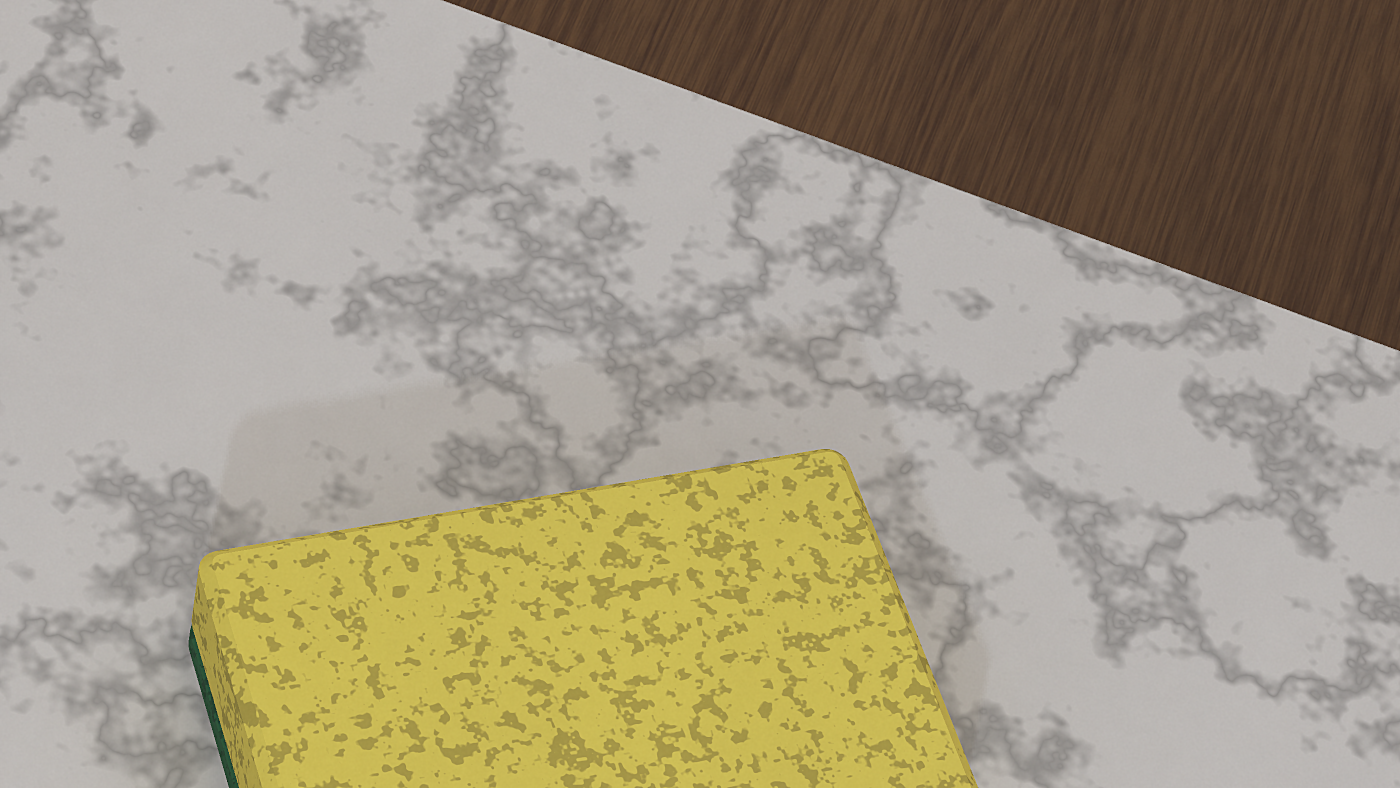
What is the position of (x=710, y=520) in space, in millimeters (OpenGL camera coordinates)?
(2, -21, -687)

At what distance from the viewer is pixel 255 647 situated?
2.156 ft

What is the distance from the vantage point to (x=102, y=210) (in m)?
0.735

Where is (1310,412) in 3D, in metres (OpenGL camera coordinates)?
(0.110, -0.003, -0.755)

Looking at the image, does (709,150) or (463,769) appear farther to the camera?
(709,150)

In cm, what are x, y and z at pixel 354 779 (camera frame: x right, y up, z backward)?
(-5.3, -5.9, -64.6)

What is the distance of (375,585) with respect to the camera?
0.668m

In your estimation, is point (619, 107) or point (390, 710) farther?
point (619, 107)

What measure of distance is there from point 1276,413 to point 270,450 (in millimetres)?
182

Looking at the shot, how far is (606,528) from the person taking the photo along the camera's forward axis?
2.238 ft

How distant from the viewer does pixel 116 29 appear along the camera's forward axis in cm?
75.9

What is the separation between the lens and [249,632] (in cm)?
65.9

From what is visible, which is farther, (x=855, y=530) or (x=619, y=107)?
(x=619, y=107)

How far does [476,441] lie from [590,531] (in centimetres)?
4.6

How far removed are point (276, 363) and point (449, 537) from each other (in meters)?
0.063

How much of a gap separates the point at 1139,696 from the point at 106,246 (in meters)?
0.195

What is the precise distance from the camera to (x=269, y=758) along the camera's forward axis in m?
0.646

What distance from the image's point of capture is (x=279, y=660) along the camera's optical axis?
65.7cm

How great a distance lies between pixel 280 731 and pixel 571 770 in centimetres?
4.6

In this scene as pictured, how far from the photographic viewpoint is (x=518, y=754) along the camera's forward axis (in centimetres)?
65.4

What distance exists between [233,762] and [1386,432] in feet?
0.734
